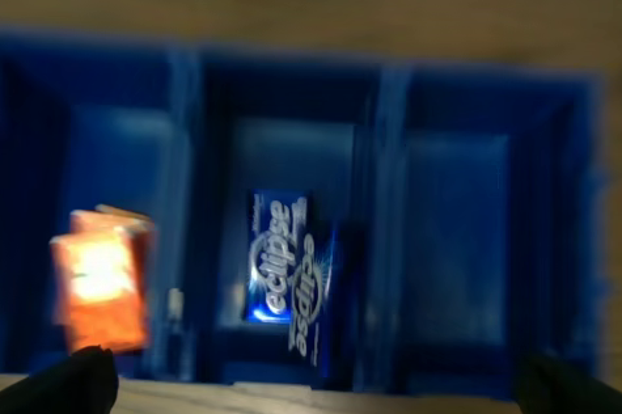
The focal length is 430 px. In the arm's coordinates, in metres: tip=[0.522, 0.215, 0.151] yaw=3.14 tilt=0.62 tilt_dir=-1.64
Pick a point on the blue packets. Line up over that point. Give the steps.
Blue packets: at (293, 274)
Spot straight below the gripper: (311, 306)
Error right in the image ≈ -0.010 m
Error up in the image ≈ 0.017 m
Image right, in the arm's axes = (cos(yaw), sin(yaw)) = (cos(3.14), sin(3.14)) = (-1.000, 0.002)
Image up, in the arm's axes = (-sin(yaw), cos(yaw)) = (-0.002, -1.000)
Move = error right × image right + error up × image up = -0.010 × (-1.000, 0.002) + 0.017 × (-0.002, -1.000) = (0.010, -0.017) m
New position = tip + move = (0.522, 0.215) + (0.010, -0.017) = (0.532, 0.198) m
Length of the move = √(0.010² + (-0.017)²) = 0.01972 m
Lined up already (within 0.02 m)? 0.01972 < 0.02, so yes
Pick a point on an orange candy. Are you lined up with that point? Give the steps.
Orange candy: at (100, 287)
Spot straight below the gripper: (311, 306)
Error right in the image ≈ -0.106 m
Error up in the image ≈ 0.008 m
Image right, in the arm's axes = (cos(yaw), sin(yaw)) = (cos(3.14), sin(3.14)) = (-1.000, 0.002)
Image up, in the arm's axes = (-sin(yaw), cos(yaw)) = (-0.002, -1.000)
Move = error right × image right + error up × image up = -0.106 × (-1.000, 0.002) + 0.008 × (-0.002, -1.000) = (0.106, -0.008) m
New position = tip + move = (0.522, 0.215) + (0.106, -0.008) = (0.628, 0.207) m
Length of the move = √(0.106² + (-0.008)²) = 0.106 m
Lined up (within 0.02 m)? 0.106 ≥ 0.02, so no
